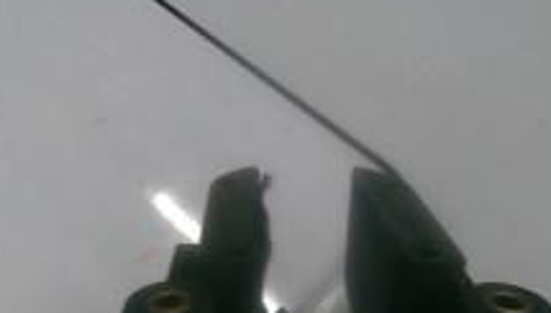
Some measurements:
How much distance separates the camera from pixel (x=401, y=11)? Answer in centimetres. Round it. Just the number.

26

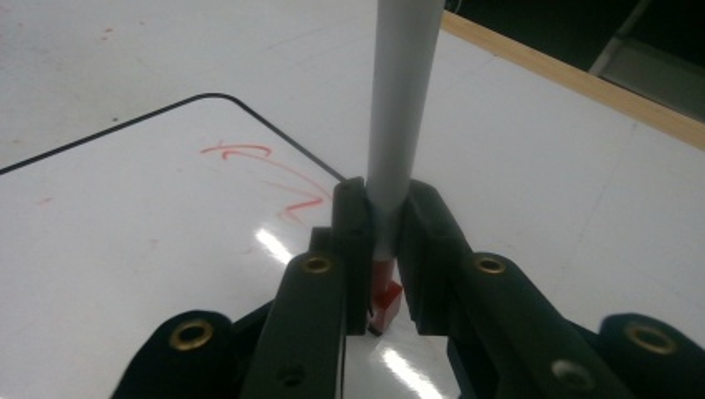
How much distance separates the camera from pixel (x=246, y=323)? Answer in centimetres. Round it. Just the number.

7

